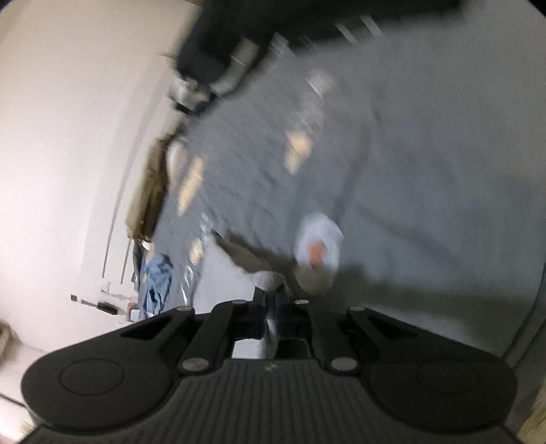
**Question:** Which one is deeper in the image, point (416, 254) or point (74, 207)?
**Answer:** point (74, 207)

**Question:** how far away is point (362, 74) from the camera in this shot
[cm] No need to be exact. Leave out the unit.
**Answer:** 19

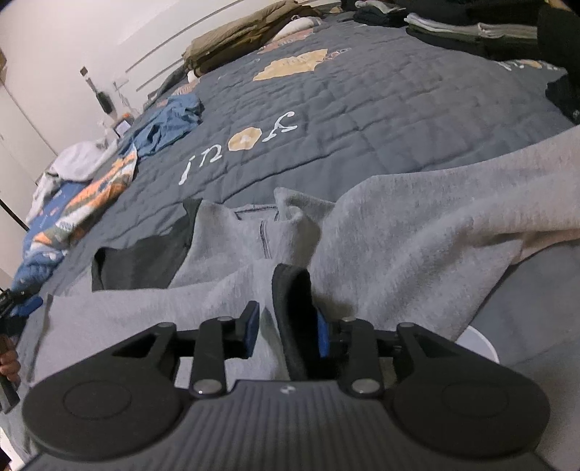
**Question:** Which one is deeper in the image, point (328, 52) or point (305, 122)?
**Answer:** point (328, 52)

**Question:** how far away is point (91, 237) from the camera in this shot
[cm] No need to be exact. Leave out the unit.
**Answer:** 44

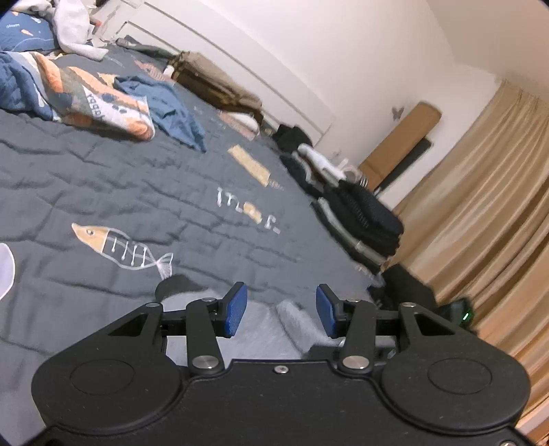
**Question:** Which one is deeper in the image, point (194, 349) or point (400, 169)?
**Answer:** point (400, 169)

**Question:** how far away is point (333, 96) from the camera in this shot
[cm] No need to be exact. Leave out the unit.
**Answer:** 185

